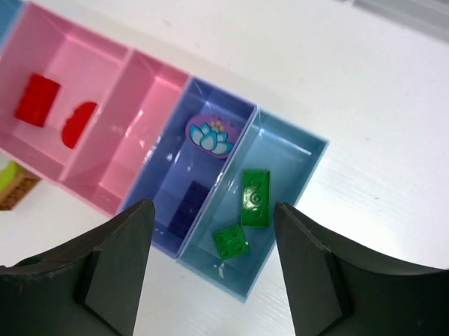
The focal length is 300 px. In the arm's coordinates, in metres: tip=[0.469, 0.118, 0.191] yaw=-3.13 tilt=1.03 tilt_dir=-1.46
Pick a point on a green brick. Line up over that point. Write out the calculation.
Green brick: pixel (255, 206)
Going straight down, the gripper lands at: (239, 212)
Gap right in the picture ≈ 0.018 m
Gap up in the picture ≈ 0.005 m
Picture right, in the arm's axes = (cos(yaw), sin(yaw)) = (cos(-3.13), sin(-3.13)) = (-1.000, -0.012)
Picture up, in the arm's axes = (-sin(yaw), cos(yaw)) = (0.012, -1.000)
Move = gap right × picture right + gap up × picture up = 0.018 × (-1.000, -0.012) + 0.005 × (0.012, -1.000) = (-0.018, -0.005) m
New position = tip + move = (0.469, 0.118) + (-0.018, -0.005) = (0.451, 0.113) m
Length of the move = √((-0.018)² + (-0.005)²) = 0.019 m
Lined up to begin with (within 0.02 m)? 0.019 < 0.02, so yes
